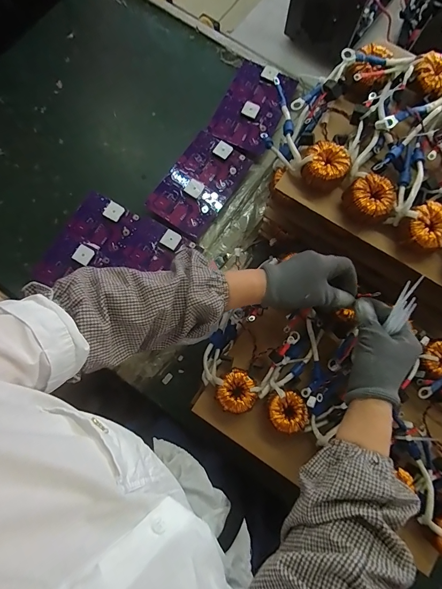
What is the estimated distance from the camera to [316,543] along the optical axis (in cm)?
29.0

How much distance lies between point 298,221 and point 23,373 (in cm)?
41.7

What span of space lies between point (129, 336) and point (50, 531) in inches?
7.77

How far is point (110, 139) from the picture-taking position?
686 mm

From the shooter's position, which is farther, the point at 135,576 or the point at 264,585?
the point at 264,585

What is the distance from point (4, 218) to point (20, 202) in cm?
4.3

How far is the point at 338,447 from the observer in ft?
1.127

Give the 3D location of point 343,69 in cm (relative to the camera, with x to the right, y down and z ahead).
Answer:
(17.6, -32.2, 46.6)

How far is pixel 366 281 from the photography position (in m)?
0.512

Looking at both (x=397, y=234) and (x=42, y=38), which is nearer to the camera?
(x=397, y=234)

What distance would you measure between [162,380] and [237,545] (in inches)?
11.09

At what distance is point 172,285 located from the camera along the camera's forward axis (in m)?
0.373

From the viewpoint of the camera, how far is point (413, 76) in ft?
1.456

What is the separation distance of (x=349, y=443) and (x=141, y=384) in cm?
37.1

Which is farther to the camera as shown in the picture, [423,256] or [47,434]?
[423,256]

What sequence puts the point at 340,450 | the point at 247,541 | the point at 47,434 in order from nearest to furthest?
the point at 47,434
the point at 340,450
the point at 247,541

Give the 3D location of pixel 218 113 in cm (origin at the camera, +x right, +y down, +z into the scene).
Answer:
(-0.5, -37.3, 66.7)

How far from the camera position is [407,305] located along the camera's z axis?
14.69 inches

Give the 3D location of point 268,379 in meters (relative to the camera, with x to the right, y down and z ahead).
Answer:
(0.069, 0.124, 0.471)

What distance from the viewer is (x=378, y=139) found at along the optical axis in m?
0.448

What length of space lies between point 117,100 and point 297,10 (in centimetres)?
41.9

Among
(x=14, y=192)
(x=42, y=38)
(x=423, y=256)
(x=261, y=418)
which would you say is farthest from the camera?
(x=42, y=38)

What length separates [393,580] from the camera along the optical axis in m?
0.263
